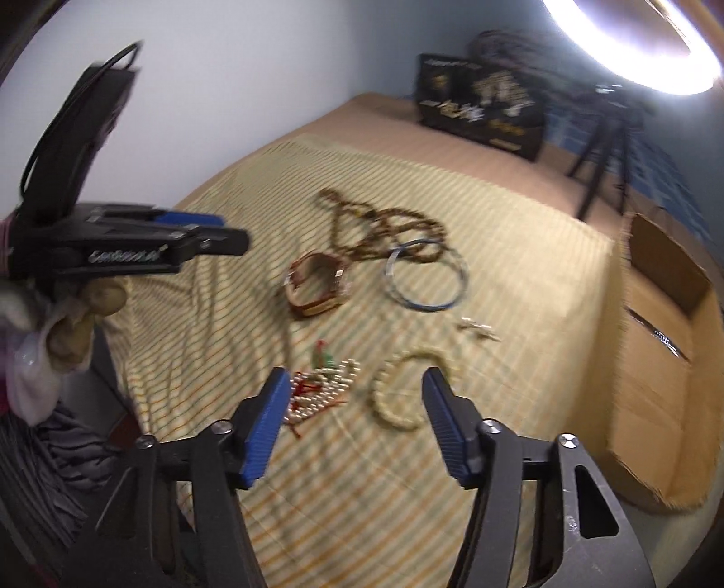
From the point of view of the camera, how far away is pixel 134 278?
0.299 metres

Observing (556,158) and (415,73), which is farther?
(415,73)

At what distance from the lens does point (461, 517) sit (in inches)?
4.95

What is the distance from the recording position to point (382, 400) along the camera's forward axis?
0.588 feet

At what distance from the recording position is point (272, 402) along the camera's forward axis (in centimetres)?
8.8

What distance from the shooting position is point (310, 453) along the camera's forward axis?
16.7cm

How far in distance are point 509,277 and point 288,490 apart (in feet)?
0.804

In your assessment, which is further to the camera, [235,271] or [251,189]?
[251,189]

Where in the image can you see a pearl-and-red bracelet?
(323, 393)

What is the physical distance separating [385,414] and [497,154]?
41.4cm

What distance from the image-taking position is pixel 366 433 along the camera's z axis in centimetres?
17.0

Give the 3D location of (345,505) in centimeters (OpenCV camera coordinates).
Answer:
(-0.7, 13.1, 14.3)

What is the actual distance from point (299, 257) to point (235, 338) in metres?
0.100

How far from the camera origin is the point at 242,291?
25.9 centimetres

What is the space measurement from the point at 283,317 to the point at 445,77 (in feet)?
1.494

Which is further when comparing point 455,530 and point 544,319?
point 544,319

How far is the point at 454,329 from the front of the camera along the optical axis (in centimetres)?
20.3

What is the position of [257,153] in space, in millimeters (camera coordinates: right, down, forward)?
(-179, -269, 433)
